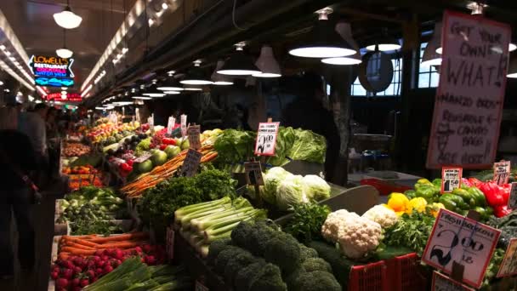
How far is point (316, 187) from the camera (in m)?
2.953
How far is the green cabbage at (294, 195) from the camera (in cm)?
288.9
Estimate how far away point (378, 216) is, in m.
2.377
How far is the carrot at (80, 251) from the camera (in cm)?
358.4
